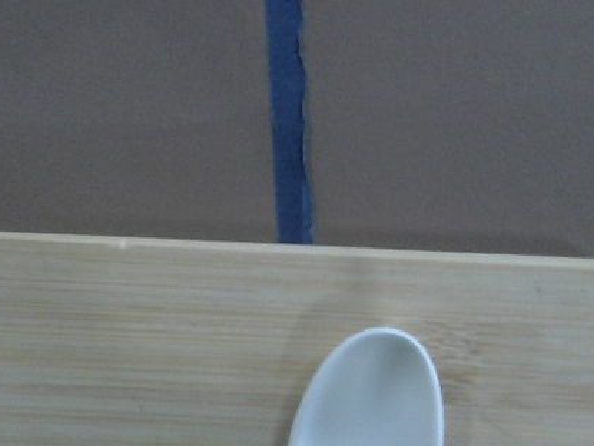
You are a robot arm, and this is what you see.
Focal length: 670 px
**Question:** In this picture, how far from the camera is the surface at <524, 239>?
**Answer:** I'd say 6.7 in.

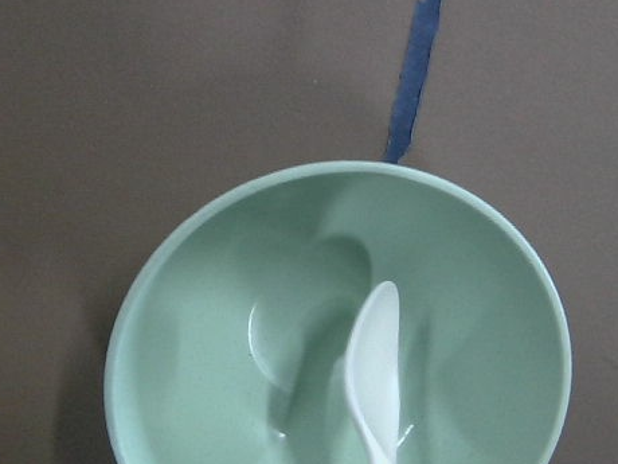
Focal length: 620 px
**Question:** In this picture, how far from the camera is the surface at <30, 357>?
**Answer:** I'd say 8.8 in.

